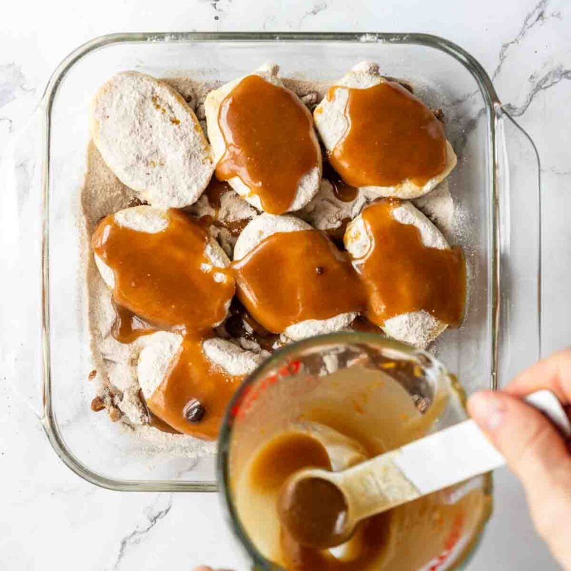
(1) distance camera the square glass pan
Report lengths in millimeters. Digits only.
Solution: 573
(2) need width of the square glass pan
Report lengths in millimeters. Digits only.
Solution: 228
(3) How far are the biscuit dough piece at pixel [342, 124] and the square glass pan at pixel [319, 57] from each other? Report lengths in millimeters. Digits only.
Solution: 46
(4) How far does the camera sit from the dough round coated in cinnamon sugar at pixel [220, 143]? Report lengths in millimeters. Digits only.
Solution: 546
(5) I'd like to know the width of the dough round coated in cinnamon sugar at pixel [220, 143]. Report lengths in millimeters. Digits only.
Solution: 51
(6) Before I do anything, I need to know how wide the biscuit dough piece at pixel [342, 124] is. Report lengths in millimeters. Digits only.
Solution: 68
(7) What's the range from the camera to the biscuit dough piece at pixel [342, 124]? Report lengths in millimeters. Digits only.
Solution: 548
